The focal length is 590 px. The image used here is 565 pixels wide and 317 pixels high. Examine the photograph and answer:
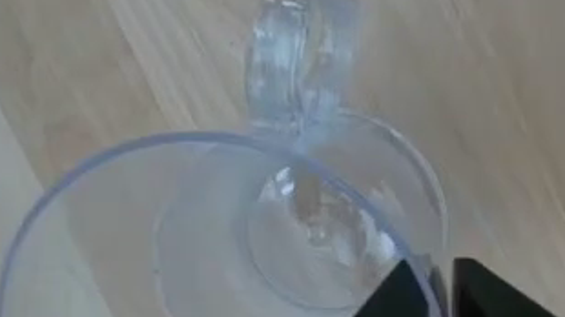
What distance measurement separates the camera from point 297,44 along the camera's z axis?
161mm

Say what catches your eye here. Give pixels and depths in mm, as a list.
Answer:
- handle [299,35]: 160 mm

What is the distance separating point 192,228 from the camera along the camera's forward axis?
18.0cm

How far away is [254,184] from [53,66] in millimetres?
68

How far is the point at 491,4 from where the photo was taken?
0.144 meters

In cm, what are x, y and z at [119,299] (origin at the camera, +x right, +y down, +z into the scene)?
(-4.9, 4.4, 19.1)

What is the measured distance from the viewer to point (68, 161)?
0.188m

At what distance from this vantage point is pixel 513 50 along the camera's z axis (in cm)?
14.3

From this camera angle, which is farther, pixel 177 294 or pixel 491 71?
pixel 177 294

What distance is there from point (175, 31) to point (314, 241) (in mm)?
69

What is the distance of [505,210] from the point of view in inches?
5.89

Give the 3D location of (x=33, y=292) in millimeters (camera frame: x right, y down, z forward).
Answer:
(-77, 43, 200)

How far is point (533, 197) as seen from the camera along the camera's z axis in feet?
0.482

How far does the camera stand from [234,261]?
0.178 metres

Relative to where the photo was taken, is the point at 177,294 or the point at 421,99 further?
the point at 177,294

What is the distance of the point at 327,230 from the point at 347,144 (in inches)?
0.99

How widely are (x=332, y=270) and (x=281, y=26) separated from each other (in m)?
0.069
